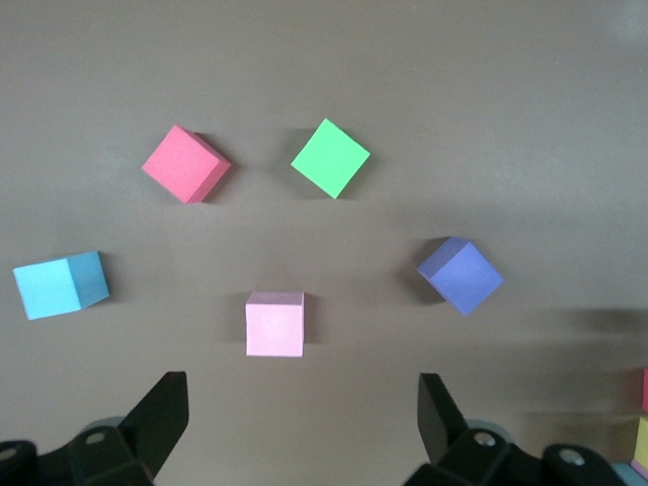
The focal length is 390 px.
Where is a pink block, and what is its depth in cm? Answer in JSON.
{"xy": [183, 162], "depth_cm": 41.1}
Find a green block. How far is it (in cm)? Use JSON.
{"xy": [331, 156], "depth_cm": 41.0}
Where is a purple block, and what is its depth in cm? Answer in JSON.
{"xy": [458, 270], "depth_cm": 43.2}
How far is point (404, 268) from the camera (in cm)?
49.2
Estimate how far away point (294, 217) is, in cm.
48.0
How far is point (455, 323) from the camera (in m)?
0.50
